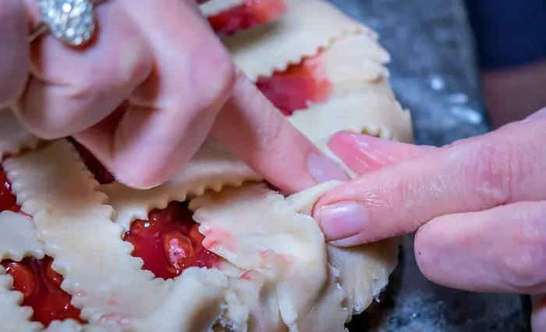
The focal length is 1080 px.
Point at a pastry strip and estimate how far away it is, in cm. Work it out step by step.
Pixel: (79, 232)
Edges: (30, 152), (134, 313)
Apparent size = √((134 - 30)² + (313 - 152)²) = 192 px
Real size ≈ 5.3 cm
Distance = focal length × real size / apparent size = 1080 × 5.3 / 192 = 29.8 cm
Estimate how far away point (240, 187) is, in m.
0.32
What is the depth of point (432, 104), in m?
0.42
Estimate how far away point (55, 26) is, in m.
0.24
